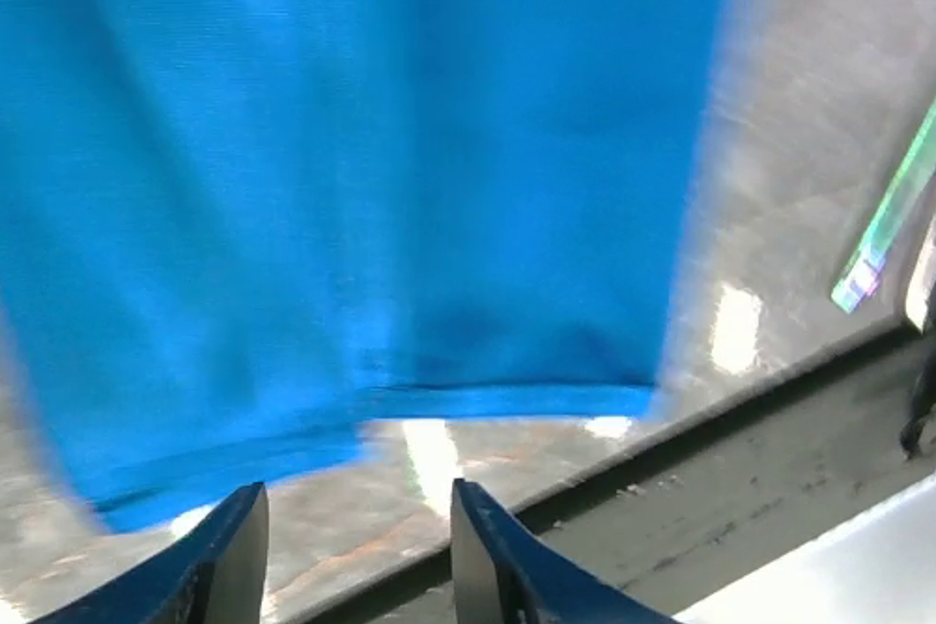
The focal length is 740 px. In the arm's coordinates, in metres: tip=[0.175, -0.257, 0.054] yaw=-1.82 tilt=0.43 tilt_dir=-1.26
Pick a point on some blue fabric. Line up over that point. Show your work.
Blue fabric: pixel (286, 202)
Where the gripper would land: (297, 391)
Error right in the image ≈ 0.001 m
Error up in the image ≈ 0.047 m
Image right, in the arm's axes = (cos(yaw), sin(yaw)) = (cos(-1.82), sin(-1.82)) = (-0.247, -0.969)
Image up, in the arm's axes = (-sin(yaw), cos(yaw)) = (0.969, -0.247)
Move = error right × image right + error up × image up = 0.001 × (-0.247, -0.969) + 0.047 × (0.969, -0.247) = (0.045, -0.013) m
Goal = tip + move = (0.175, -0.257) + (0.045, -0.013) = (0.220, -0.270) m
Length of the move = √(0.045² + (-0.013)²) = 0.047 m
Lined up before moving (within 0.02 m)? 0.047 ≥ 0.02, so no
